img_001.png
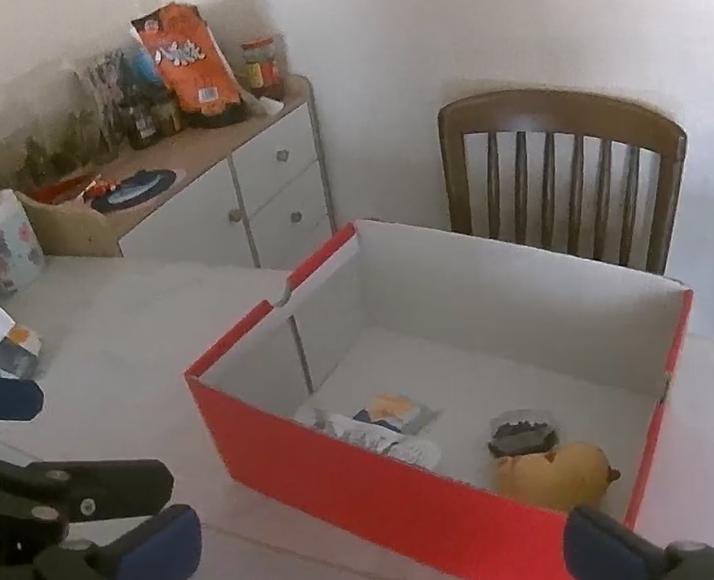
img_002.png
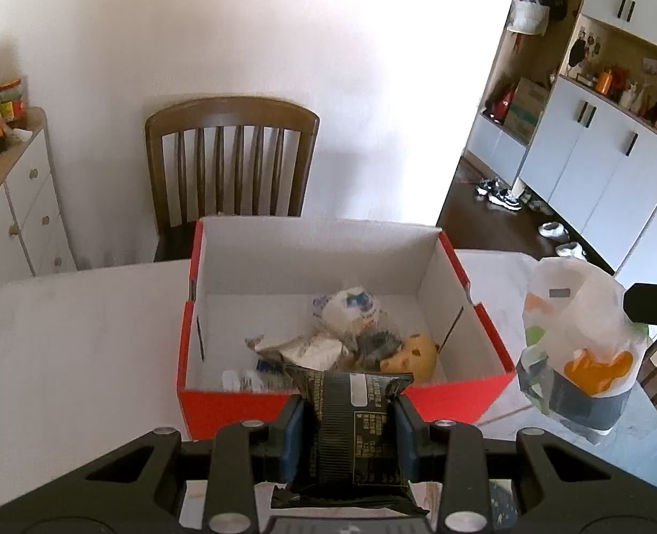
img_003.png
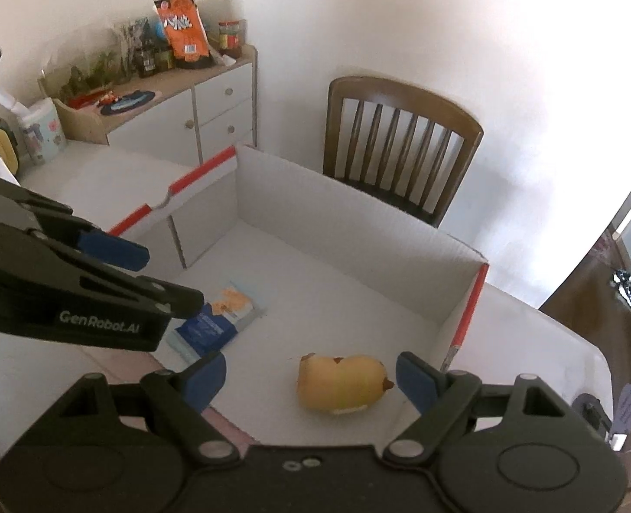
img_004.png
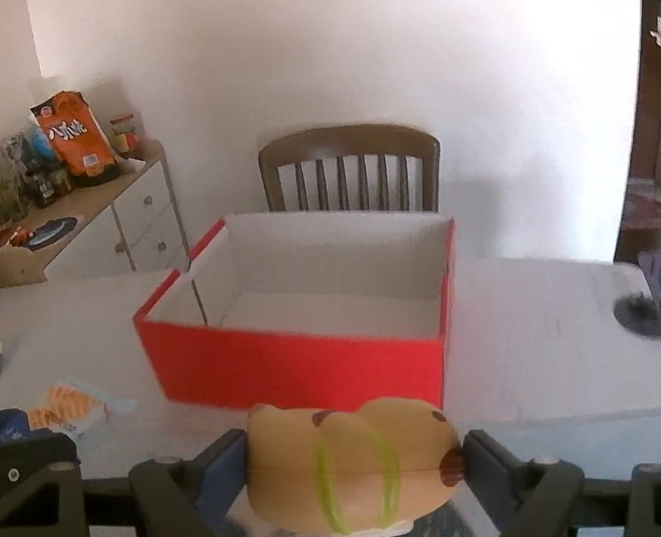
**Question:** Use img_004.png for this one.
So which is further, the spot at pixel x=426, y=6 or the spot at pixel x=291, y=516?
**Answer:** the spot at pixel x=426, y=6

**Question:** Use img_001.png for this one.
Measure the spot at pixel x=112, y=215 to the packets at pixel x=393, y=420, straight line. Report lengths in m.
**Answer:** around 0.59 m

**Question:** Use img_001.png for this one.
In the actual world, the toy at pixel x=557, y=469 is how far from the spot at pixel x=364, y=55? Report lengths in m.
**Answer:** around 0.99 m

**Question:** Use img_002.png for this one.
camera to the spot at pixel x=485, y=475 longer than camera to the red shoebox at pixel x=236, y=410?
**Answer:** no

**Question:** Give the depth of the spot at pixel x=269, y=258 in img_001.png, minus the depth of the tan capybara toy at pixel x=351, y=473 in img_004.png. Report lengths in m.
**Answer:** 1.03 m

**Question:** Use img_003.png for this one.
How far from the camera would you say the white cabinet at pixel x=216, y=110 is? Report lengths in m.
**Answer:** around 0.86 m

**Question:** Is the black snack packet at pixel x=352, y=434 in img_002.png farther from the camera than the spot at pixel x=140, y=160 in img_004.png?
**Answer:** no

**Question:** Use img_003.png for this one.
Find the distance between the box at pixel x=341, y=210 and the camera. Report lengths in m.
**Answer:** around 0.30 m

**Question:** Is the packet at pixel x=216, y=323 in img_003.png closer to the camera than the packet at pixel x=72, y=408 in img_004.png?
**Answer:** no

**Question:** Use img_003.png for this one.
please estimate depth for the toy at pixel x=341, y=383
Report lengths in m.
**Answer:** around 0.23 m

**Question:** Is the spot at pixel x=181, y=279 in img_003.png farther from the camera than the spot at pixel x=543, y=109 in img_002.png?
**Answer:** no

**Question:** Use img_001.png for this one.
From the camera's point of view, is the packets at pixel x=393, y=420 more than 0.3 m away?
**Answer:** yes

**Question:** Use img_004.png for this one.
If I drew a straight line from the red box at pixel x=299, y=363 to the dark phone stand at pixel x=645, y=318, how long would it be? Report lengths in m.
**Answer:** around 0.41 m

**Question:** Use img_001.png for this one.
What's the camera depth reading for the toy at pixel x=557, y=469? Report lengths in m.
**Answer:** around 0.34 m

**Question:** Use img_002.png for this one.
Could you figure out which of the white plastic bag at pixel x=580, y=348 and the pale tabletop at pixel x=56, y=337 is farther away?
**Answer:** the pale tabletop

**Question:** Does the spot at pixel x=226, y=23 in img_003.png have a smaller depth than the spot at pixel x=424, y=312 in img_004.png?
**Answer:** no

